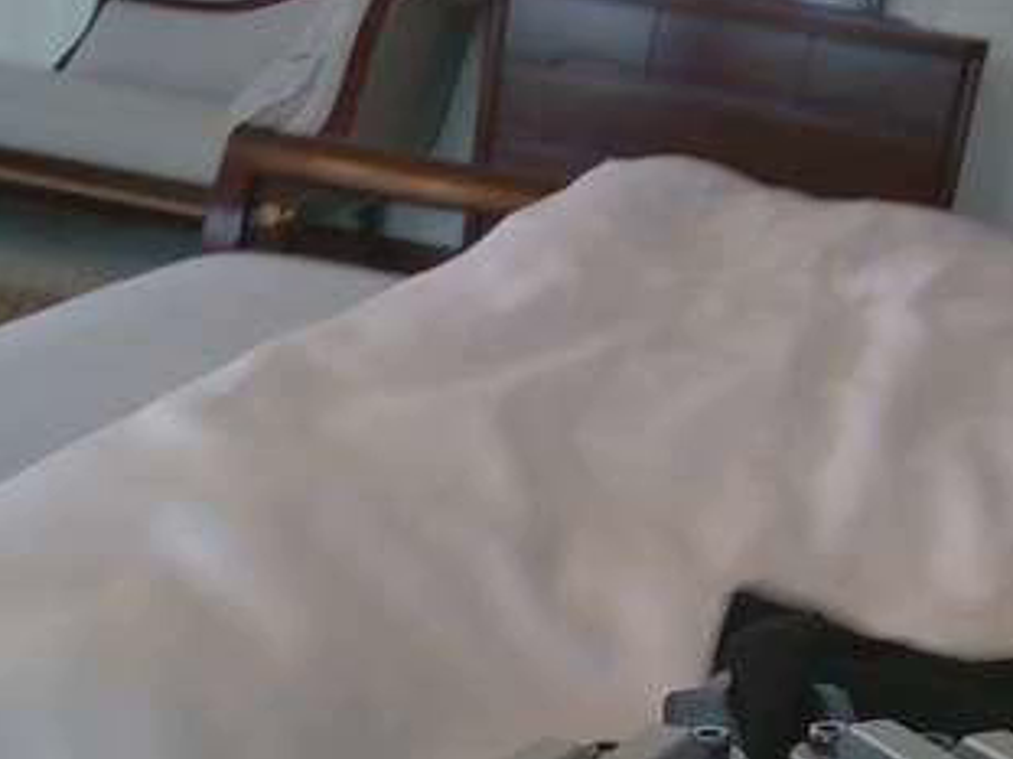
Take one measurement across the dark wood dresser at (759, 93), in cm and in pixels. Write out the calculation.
True size ≈ 115.0 cm
Edge pixels: (483, 67), (969, 114)
Size in pixels = √((969 − 483)² + (114 − 67)²) = 488 px
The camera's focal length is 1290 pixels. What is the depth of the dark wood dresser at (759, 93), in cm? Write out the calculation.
Distance from the camera = focal length × true size ÷ size in pixels = 1290 × 115.0 ÷ 488 = 304.0 cm
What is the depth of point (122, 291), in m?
1.305
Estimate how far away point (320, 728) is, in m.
0.286
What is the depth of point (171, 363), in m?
1.111
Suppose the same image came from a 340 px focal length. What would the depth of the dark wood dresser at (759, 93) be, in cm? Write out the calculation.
Distance from the camera = focal length × true size ÷ size in pixels = 340 × 115.0 ÷ 488 = 80.1 cm
